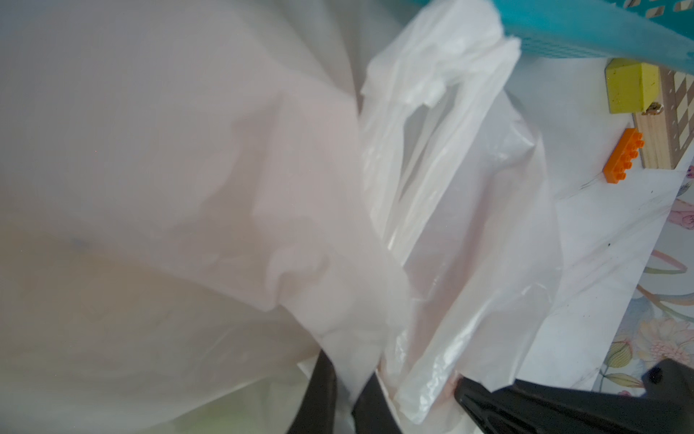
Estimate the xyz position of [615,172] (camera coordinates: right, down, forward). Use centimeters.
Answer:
(36.4, -4.8, 32.5)

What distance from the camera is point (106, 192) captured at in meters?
0.12

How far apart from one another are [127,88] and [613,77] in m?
0.45

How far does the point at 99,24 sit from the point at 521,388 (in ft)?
0.80

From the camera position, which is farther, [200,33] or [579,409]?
[200,33]

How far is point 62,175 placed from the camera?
0.12 meters

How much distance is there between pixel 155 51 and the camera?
11.8cm

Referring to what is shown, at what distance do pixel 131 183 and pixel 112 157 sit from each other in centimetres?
1.3

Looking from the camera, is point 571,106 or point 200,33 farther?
point 571,106

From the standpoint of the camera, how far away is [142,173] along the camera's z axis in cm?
12.8

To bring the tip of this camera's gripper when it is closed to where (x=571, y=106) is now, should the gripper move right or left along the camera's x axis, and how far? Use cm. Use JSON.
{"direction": "right", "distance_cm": 25.3}

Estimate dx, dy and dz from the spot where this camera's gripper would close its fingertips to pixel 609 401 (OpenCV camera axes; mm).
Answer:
(111, 23, 7)

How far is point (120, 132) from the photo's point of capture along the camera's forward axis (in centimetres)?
12.0

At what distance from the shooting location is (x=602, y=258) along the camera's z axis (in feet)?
1.30

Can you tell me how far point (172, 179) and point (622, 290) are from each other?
731mm

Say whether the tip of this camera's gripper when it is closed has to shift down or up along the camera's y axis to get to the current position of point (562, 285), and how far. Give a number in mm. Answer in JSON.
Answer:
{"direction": "down", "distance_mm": 52}

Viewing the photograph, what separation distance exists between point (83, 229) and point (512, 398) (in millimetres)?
219

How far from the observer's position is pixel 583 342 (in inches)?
17.62

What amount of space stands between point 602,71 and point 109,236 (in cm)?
47.4

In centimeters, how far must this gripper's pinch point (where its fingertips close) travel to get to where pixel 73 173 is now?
14.8

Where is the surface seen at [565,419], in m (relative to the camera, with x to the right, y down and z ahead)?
(0.090, 0.079, 0.098)

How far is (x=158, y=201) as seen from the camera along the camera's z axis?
0.14 meters

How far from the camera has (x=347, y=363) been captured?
77 mm

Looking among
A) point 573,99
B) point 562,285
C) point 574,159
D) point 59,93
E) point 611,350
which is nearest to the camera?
point 59,93

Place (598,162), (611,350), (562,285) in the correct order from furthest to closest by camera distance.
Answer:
1. (611,350)
2. (562,285)
3. (598,162)

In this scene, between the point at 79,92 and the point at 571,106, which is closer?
the point at 79,92

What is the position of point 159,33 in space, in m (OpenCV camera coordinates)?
(-0.089, -0.080, 0.117)
